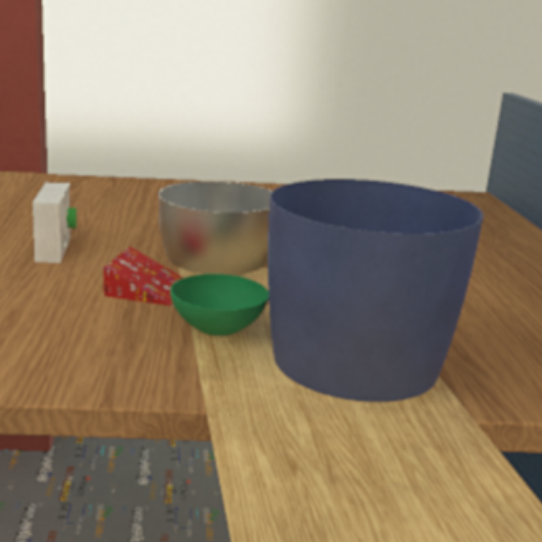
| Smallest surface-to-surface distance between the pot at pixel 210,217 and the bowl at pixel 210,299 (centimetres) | 9.5 |
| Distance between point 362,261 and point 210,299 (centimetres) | 25.7 |
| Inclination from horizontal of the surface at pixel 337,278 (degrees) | 87 |
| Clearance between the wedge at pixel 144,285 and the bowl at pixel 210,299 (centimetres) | 3.6 |
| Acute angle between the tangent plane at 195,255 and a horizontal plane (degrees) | 76 |
